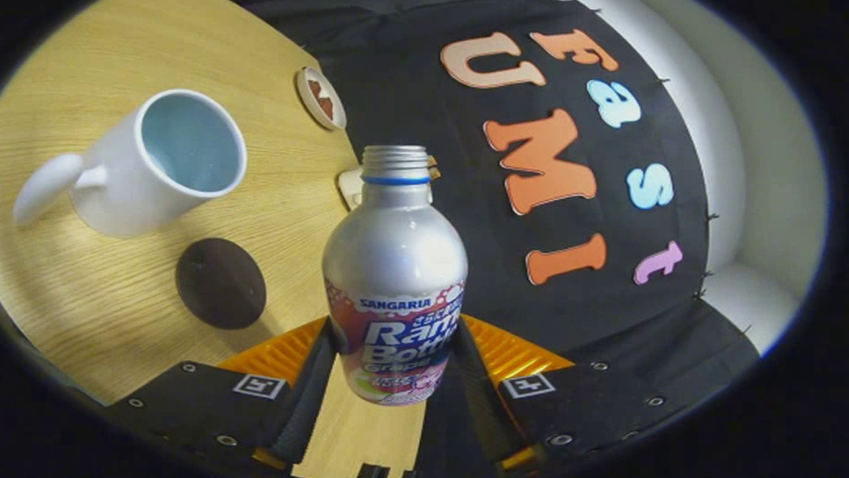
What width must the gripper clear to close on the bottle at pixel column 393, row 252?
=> The real-world width of the bottle at pixel column 393, row 252 is close to 60 millimeters.
